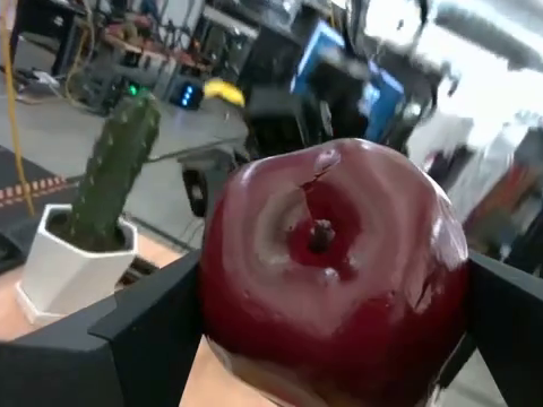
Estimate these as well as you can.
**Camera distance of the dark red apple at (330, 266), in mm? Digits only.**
82

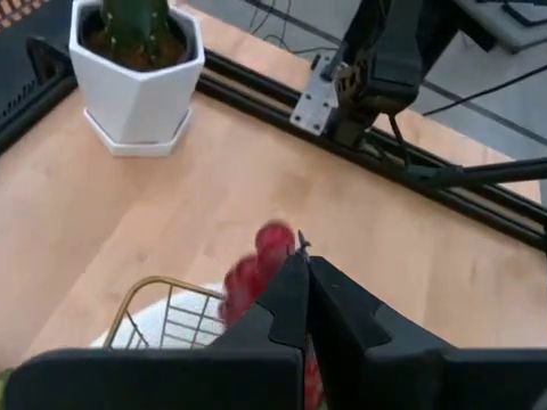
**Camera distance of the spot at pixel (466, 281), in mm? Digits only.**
495

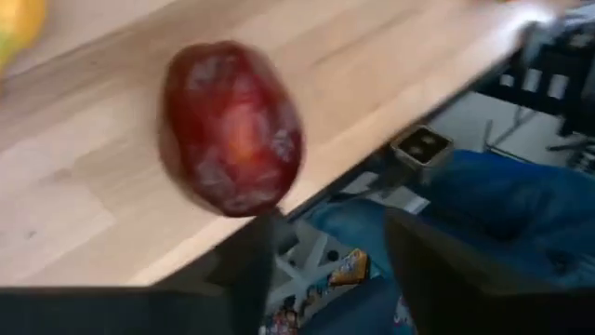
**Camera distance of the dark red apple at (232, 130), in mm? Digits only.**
127

